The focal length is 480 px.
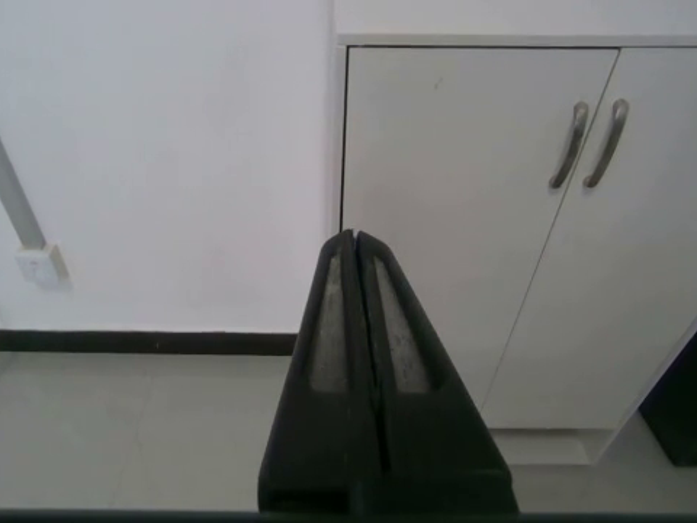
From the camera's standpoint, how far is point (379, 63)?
1.288ft

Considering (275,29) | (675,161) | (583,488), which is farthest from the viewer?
(583,488)

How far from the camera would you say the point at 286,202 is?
0.781m

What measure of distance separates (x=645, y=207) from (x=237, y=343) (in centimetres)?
74.9

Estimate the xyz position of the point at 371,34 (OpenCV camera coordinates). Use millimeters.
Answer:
(16, -177, 376)

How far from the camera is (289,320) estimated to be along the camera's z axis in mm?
944

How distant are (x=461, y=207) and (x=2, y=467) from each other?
89.9 centimetres

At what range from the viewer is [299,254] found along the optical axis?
84.9 centimetres

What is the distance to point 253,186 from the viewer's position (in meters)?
0.758

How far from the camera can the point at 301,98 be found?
26.53 inches

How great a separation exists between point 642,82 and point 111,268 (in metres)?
0.823

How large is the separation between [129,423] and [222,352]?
22.2 centimetres

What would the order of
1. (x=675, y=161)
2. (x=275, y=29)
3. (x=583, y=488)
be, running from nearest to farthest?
(x=675, y=161), (x=275, y=29), (x=583, y=488)

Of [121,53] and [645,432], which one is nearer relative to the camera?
[121,53]

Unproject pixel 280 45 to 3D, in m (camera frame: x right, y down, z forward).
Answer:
(-0.091, -0.286, 0.631)

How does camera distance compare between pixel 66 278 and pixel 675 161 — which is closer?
pixel 675 161

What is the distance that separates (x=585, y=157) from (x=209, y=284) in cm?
65.6

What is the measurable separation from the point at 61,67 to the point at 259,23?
28.0 cm

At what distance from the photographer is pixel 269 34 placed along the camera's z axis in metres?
0.623

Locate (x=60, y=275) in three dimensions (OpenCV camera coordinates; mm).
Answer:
(-533, 25, 843)

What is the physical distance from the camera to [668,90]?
1.429ft

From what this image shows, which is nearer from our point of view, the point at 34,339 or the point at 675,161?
the point at 675,161

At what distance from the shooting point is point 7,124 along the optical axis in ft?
2.203
